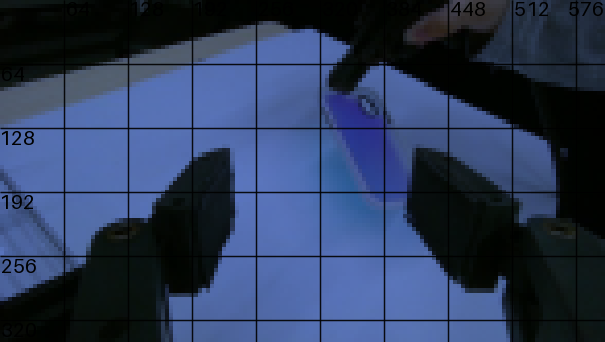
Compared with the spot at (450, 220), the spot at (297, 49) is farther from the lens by 18.5in.
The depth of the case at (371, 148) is 11.9in.
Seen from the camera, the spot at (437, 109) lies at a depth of 19.9in.
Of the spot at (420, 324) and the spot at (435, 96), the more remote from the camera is the spot at (435, 96).
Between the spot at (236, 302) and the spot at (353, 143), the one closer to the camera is the spot at (236, 302).
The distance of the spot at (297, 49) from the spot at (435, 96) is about 10.1in.
